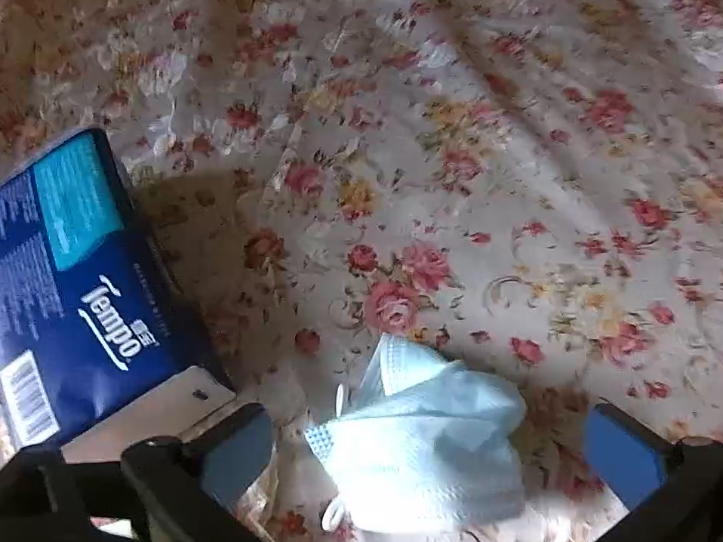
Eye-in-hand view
need width of the pale blue face mask near [419, 455]
Use centimeters. Number only.
=> 7.6
What's the z-distance of the pale blue face mask near [419, 455] from the camera? Use centimeters. Number only.
=> 18.7
